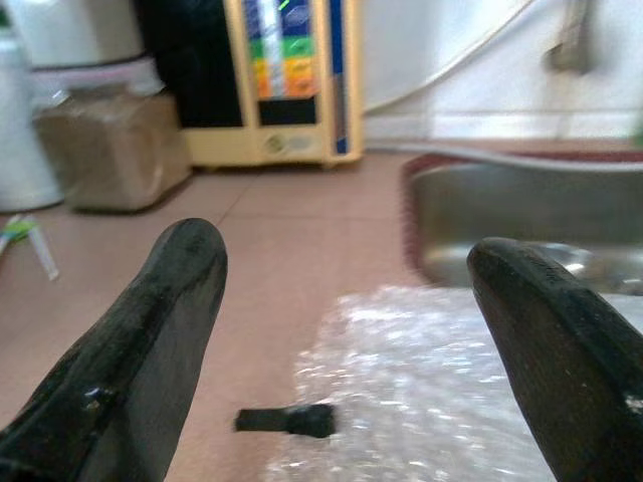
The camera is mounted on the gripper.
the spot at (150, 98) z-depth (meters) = 0.402
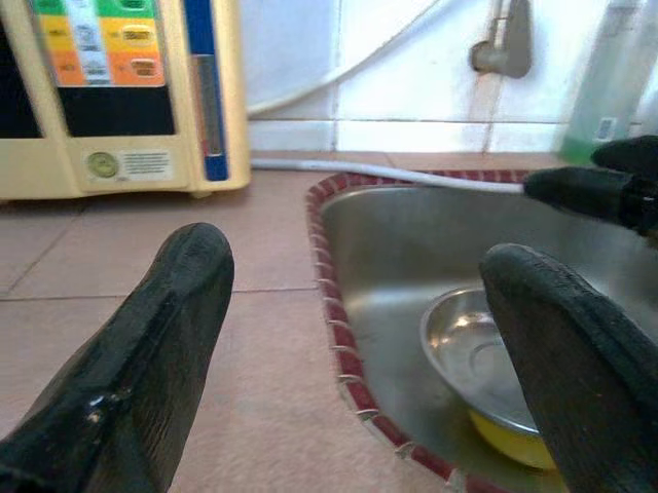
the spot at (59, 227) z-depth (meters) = 0.298
